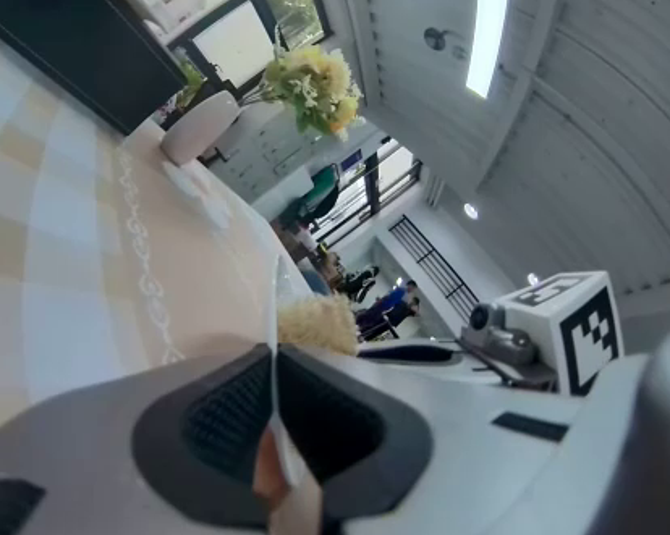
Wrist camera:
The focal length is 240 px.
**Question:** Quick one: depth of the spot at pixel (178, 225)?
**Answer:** Looks like 20 cm.

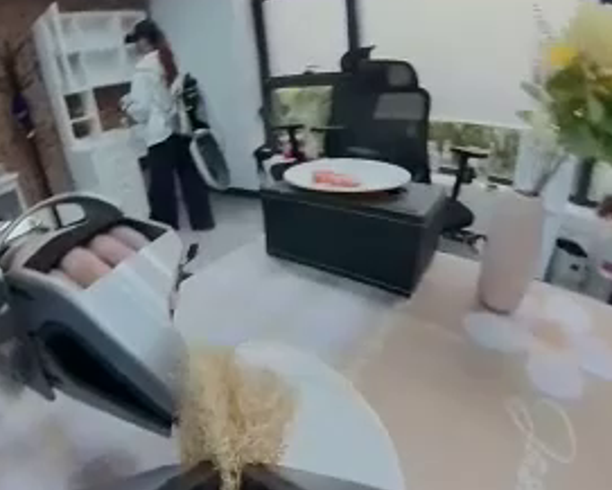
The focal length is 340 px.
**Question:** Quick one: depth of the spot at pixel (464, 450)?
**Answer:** Looks like 21 cm.

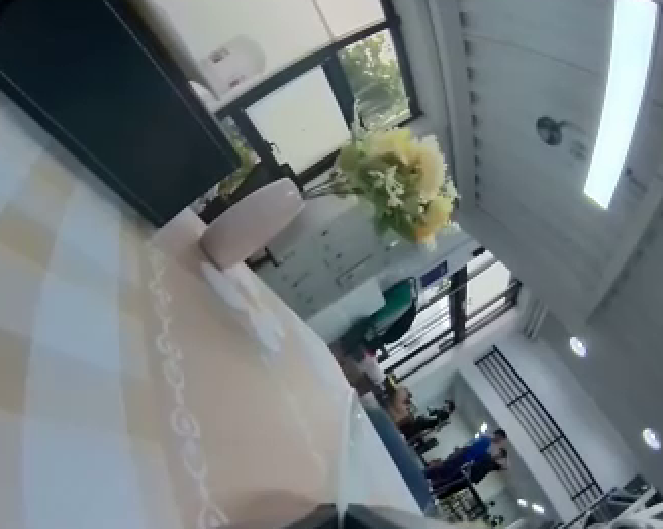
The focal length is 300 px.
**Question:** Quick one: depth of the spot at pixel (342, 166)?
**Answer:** Looks like 37 cm.

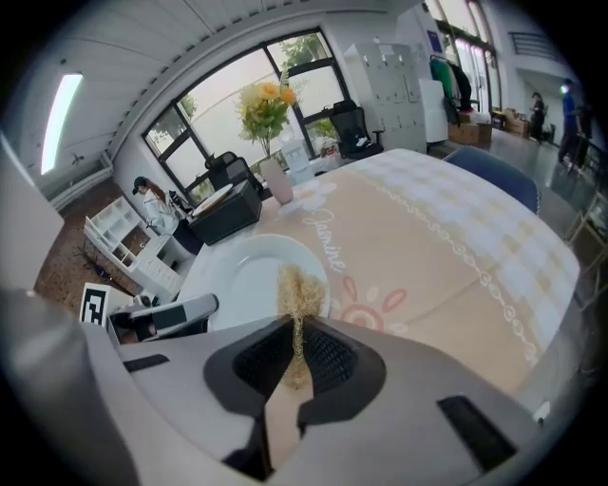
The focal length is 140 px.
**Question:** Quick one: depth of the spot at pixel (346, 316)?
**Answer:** Looks like 14 cm.

